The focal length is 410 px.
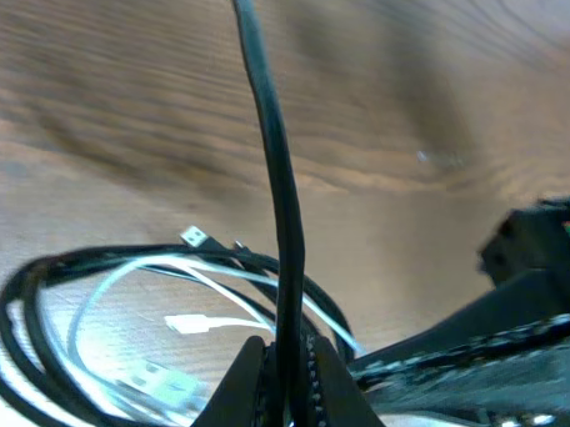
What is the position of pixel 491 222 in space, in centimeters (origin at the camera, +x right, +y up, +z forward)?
(27.4, -1.2, 53.3)

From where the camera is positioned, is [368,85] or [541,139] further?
[541,139]

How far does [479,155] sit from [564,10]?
0.33 m

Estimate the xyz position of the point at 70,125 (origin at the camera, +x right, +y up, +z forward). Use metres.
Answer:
(-0.150, 0.062, 0.285)

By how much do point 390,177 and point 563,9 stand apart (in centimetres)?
47.3

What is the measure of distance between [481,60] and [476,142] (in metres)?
0.11

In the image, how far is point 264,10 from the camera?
0.36 meters

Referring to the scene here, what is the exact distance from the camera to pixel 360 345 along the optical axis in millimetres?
417

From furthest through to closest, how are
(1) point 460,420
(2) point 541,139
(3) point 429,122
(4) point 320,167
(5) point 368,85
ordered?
1. (2) point 541,139
2. (3) point 429,122
3. (5) point 368,85
4. (4) point 320,167
5. (1) point 460,420

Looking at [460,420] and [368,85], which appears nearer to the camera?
[460,420]

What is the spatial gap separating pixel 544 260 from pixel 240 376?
0.12 meters

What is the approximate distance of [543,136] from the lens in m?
0.60

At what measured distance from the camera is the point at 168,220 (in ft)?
1.04

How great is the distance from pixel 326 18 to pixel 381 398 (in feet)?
1.21

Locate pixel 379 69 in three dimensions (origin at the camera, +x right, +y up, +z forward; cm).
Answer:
(10.1, 15.4, 43.3)

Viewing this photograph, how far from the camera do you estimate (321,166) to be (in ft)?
1.29

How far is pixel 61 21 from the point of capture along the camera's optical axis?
0.28m

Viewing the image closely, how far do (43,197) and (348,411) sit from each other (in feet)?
0.92

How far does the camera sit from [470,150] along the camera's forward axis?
20.12 inches

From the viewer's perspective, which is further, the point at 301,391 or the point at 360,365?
the point at 360,365

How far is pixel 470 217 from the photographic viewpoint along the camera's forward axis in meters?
0.51

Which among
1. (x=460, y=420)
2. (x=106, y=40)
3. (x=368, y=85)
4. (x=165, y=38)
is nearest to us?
(x=460, y=420)

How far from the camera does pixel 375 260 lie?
42.8 centimetres
